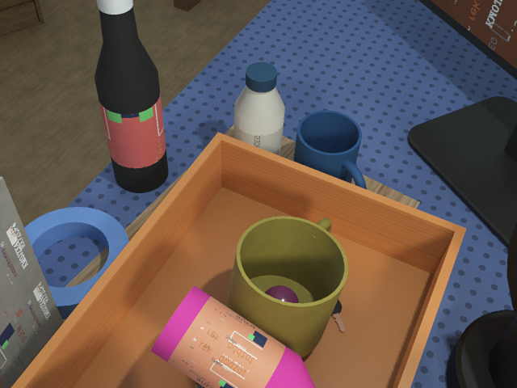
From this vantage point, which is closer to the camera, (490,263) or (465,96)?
(490,263)

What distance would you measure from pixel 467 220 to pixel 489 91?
23.2 cm

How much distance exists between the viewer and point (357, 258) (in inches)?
24.26

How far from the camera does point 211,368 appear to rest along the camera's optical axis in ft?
1.44

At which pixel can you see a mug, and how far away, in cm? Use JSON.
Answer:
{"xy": [292, 266], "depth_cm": 55.8}

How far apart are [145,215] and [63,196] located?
124.2 centimetres

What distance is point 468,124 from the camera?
74.4cm

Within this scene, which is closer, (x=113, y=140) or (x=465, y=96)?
(x=113, y=140)

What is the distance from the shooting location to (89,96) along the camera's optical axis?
6.869ft

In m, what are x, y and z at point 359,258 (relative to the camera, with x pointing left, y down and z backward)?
(-0.102, 0.065, -0.616)

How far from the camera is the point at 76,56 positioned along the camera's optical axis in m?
2.24

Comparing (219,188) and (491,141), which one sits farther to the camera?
(491,141)

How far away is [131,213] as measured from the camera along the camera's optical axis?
64.6 cm

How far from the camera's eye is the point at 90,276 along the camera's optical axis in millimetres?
593

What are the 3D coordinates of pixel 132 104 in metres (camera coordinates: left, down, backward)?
(0.119, -0.084, -0.570)

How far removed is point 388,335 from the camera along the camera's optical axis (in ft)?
1.84

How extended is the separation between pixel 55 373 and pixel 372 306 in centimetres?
29.0

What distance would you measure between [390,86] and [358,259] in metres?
0.29
